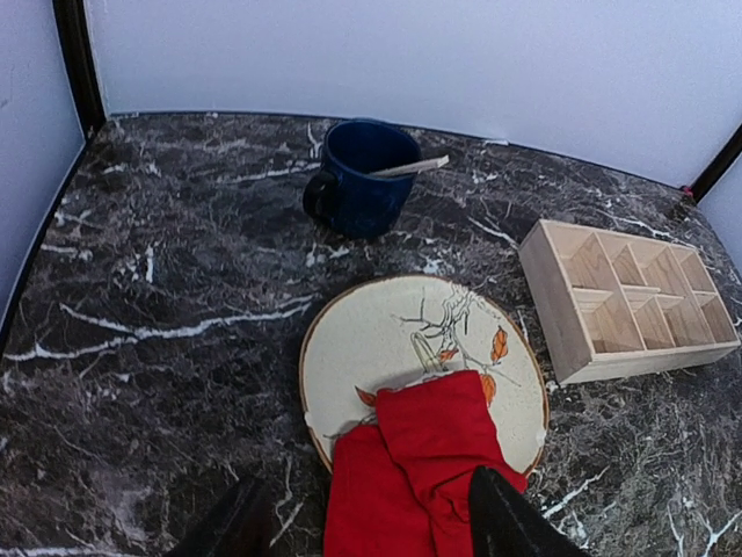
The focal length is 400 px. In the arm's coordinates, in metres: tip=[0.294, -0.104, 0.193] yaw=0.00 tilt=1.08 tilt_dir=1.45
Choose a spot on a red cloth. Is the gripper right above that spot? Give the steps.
Red cloth: at (402, 472)
Spot straight below the gripper: (309, 519)
Offset right in the picture ≈ 0.060 m
Offset up in the picture ≈ 0.032 m
Picture right, in the arm's axes = (cos(yaw), sin(yaw)) = (cos(0.00), sin(0.00)) = (1.000, 0.000)
Picture up, in the arm's axes = (-sin(yaw), cos(yaw)) = (0.000, 1.000)
Move = offset right × picture right + offset up × picture up = 0.060 × (1.000, 0.000) + 0.032 × (0.000, 1.000) = (0.060, 0.032) m
Target = tip + move = (0.294, -0.104) + (0.060, 0.032) = (0.354, -0.072) m
Length of the move = √(0.060² + 0.032²) = 0.068 m
Lined up (within 0.02 m)? 0.068 ≥ 0.02, so no
